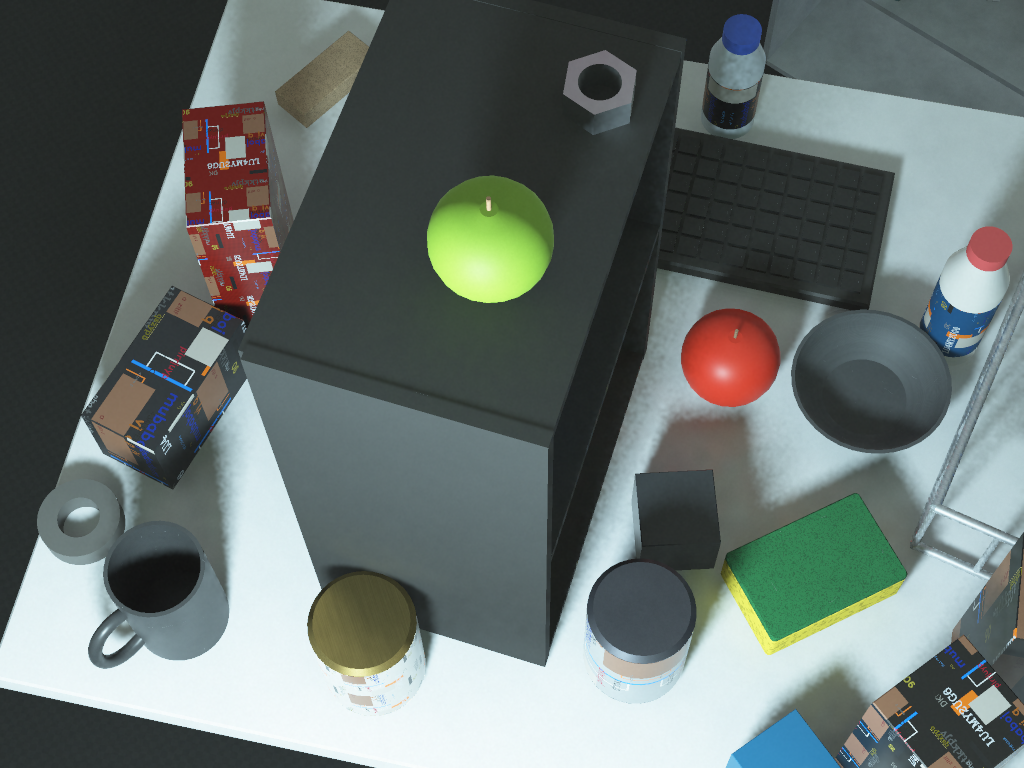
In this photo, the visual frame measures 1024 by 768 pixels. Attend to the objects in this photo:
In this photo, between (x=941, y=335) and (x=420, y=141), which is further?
(x=941, y=335)

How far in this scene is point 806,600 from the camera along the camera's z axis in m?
1.227

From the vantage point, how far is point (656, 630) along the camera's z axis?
114.7 centimetres

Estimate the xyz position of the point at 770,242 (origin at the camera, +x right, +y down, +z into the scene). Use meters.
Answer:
(0.208, -0.114, 1.382)

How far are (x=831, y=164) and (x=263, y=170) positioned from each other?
48.2 cm

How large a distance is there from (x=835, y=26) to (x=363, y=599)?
1.652m

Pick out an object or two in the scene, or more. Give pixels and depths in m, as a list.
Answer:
- nut (603, 75): 0.975 m
- bowl (871, 381): 1.341 m

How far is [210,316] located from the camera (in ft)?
4.251

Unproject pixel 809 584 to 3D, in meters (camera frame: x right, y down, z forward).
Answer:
(0.214, 0.144, 1.232)

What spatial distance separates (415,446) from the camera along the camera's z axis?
0.943 m

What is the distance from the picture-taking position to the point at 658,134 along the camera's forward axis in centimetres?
107.5

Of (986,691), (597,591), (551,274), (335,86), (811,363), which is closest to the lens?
(551,274)

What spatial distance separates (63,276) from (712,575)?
1390 millimetres

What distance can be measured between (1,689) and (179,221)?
3.149 ft

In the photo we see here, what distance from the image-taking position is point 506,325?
918mm

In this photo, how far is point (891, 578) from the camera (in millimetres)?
1234

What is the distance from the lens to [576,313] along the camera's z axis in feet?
3.022

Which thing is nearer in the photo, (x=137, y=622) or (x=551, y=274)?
(x=551, y=274)
